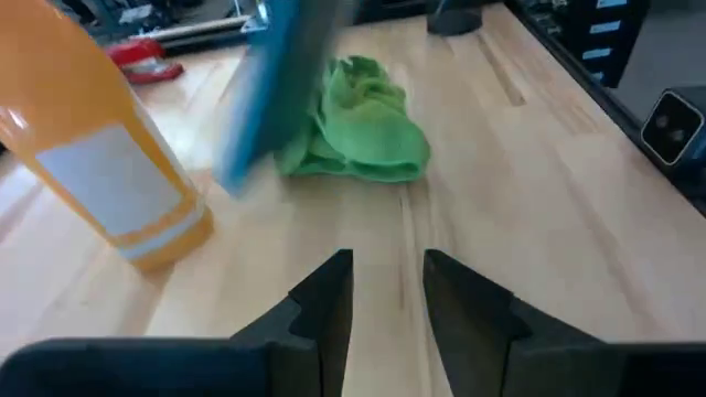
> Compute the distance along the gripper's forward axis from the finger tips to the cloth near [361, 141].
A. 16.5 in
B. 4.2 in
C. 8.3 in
C. 8.3 in
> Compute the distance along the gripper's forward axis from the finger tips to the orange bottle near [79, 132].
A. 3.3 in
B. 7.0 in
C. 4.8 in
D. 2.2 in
C. 4.8 in
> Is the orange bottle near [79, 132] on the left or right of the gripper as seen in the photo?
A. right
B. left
B. left
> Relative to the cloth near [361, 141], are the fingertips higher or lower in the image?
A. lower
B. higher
A. lower
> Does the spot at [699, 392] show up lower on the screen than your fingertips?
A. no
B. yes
B. yes
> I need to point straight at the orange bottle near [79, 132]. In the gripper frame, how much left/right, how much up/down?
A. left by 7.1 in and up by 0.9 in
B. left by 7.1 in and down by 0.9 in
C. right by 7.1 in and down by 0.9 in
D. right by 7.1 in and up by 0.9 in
A. left by 7.1 in and up by 0.9 in
